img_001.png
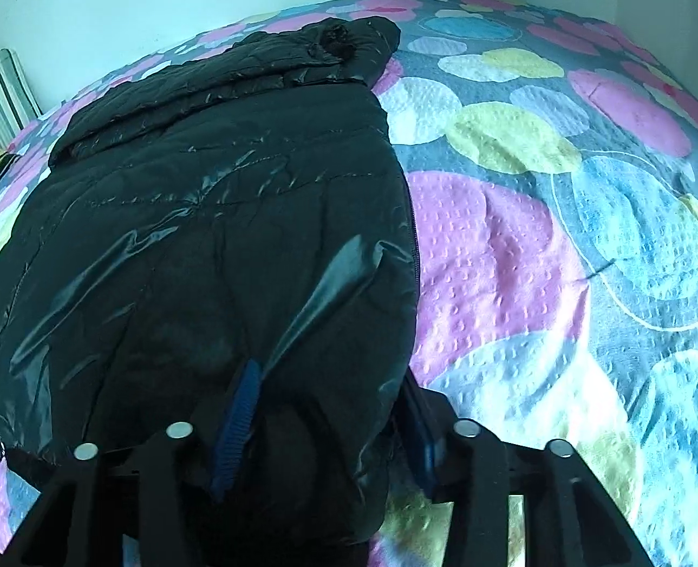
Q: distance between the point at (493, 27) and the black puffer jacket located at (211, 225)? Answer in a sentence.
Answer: The 3D distance between the point at (493, 27) and the black puffer jacket located at (211, 225) comes to 0.519 m.
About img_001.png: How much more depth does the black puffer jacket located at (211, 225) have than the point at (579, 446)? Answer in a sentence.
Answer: The black puffer jacket located at (211, 225) is farther from the camera than the point at (579, 446) by 0.064 m.
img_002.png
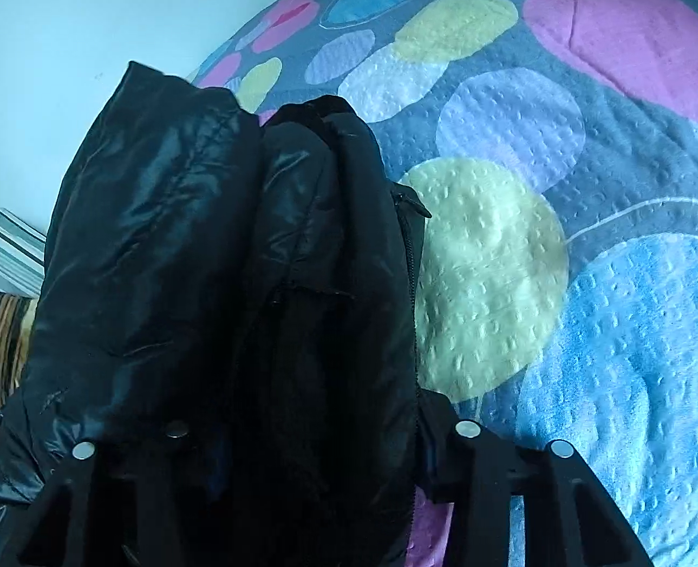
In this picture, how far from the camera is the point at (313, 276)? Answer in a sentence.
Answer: The point at (313, 276) lies at roughly 0.094 m from the camera.
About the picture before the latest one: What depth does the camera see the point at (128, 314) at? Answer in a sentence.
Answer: The point at (128, 314) lies at roughly 0.131 m from the camera.
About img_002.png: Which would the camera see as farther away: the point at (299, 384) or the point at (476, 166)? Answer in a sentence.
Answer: Measured from the camera, the farther of the point at (299, 384) and the point at (476, 166) is the point at (476, 166).
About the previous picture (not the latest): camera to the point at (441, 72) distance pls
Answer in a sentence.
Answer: By my estimate, the point at (441, 72) is 0.271 m from the camera.
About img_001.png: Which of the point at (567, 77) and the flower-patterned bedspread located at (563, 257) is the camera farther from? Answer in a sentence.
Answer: Between the point at (567, 77) and the flower-patterned bedspread located at (563, 257), the more distant from the lens is the point at (567, 77).
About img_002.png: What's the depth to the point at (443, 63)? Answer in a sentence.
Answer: The depth of the point at (443, 63) is 0.164 m.
